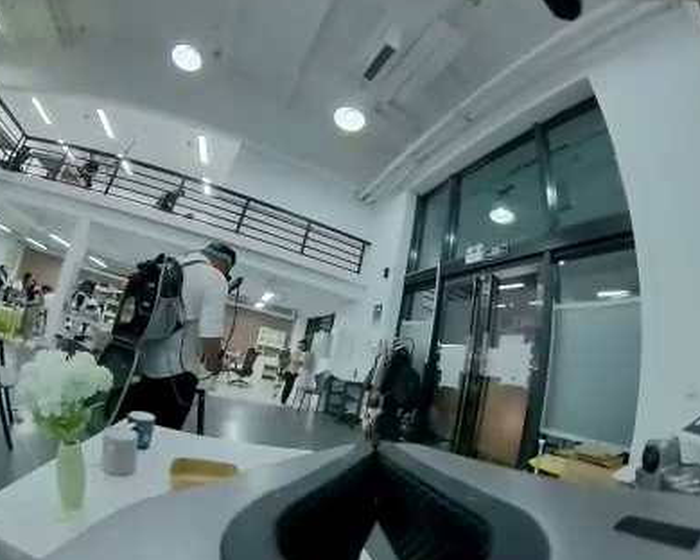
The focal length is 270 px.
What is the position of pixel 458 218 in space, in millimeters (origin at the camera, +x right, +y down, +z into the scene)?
(1636, -974, 3923)

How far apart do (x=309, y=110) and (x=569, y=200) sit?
403.2cm

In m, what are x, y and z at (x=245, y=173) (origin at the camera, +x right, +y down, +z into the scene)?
(-1.913, -1.969, 4.732)

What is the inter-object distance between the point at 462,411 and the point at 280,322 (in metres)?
3.80

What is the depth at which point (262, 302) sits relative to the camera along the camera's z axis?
525.6 cm

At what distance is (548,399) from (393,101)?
14.575ft

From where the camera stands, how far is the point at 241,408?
356.1 cm

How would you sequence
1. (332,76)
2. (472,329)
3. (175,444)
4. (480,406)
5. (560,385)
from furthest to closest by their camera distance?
1. (332,76)
2. (472,329)
3. (480,406)
4. (560,385)
5. (175,444)

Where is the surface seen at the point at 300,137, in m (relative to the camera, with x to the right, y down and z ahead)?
(-0.903, -2.586, 4.673)

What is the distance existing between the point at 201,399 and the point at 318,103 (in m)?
4.46

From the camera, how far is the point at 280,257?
180.36 inches

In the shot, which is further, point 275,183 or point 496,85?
point 275,183

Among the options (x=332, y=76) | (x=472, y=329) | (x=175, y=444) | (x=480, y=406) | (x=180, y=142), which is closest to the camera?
(x=175, y=444)

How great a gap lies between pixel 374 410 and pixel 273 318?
9.172ft

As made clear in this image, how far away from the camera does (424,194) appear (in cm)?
486.6

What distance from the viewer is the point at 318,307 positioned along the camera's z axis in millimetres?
5477

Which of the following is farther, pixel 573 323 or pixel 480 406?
pixel 480 406

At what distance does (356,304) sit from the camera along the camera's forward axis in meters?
5.13

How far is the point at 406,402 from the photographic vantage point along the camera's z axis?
3104mm

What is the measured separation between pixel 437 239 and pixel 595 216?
2412 mm

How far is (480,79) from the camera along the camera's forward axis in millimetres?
3072

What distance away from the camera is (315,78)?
3.69 m

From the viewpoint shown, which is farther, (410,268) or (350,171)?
(350,171)
